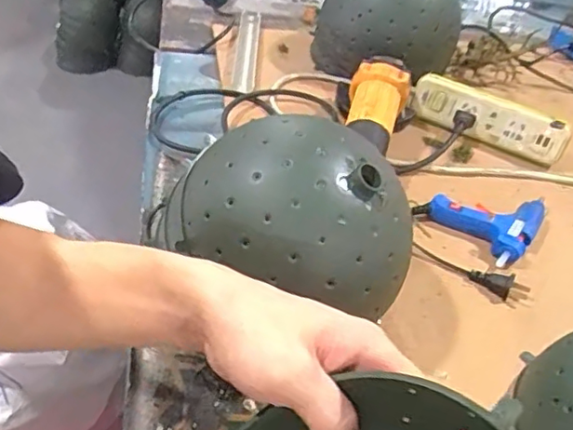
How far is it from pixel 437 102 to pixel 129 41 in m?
1.87

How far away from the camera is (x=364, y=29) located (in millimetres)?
849

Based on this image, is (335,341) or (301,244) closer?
(335,341)

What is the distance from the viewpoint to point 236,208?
17.32 inches

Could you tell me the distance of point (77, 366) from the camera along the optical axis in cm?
72.0

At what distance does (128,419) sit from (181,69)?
589mm

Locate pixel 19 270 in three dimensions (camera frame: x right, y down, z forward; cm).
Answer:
(-16.2, 3.4, 35.5)

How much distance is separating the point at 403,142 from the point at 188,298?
0.56m

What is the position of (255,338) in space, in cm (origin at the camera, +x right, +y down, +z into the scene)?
(-1.5, 5.9, 28.4)

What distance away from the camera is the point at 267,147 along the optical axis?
45.9 cm

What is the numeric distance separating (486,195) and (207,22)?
572 mm

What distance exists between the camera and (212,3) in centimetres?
109.5

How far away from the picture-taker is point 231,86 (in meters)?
0.85

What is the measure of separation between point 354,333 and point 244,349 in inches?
2.20

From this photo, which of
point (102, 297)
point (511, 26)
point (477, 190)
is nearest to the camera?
point (102, 297)

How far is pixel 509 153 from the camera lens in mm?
793

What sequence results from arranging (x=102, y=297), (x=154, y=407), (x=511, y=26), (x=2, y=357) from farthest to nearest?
1. (x=511, y=26)
2. (x=2, y=357)
3. (x=154, y=407)
4. (x=102, y=297)

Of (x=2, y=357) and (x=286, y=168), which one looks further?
(x=2, y=357)

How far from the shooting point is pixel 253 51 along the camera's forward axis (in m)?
0.93

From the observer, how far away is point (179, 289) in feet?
1.05

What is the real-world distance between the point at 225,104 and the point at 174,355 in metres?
0.43

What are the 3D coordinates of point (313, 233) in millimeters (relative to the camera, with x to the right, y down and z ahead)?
(19, 13, 425)

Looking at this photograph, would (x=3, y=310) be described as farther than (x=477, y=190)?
No
